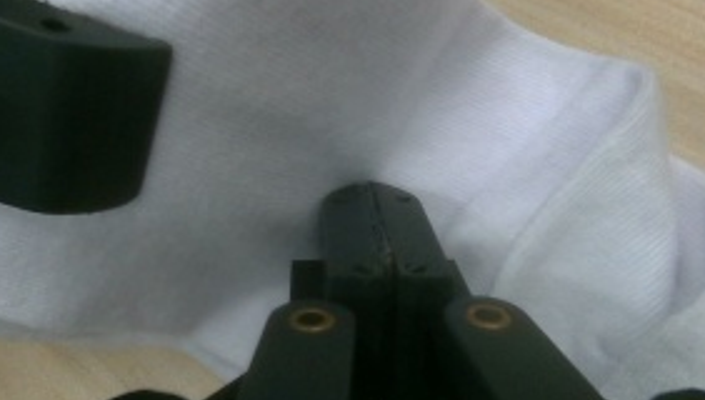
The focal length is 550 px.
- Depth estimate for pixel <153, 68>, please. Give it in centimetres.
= 6.2
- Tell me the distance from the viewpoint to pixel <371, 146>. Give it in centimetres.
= 9.5
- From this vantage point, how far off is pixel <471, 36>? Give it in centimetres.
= 9.6
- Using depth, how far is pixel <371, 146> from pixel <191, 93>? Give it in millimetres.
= 34
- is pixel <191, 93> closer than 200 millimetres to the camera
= Yes.
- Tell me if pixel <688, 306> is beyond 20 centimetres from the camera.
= No.
